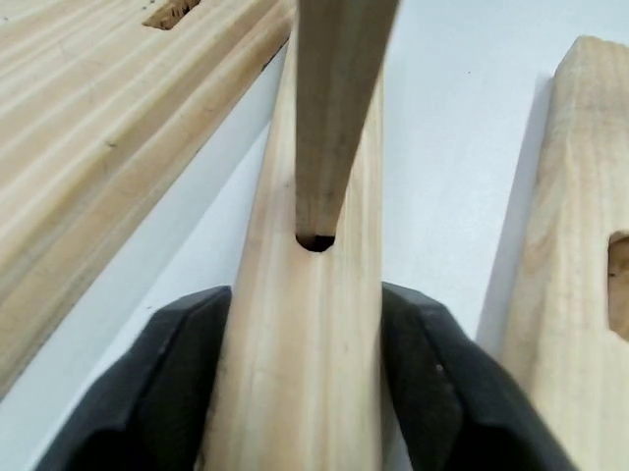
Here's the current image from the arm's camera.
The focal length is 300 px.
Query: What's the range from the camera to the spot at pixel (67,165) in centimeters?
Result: Maybe 10.1 centimeters.
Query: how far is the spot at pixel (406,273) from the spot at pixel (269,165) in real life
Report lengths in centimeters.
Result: It's about 6.4 centimeters.
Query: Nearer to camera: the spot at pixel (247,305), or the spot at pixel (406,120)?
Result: The spot at pixel (247,305), I think.
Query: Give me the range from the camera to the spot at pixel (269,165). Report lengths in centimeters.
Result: Depth: 10.5 centimeters.
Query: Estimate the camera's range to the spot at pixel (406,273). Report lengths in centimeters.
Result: Its depth is about 11.4 centimeters.
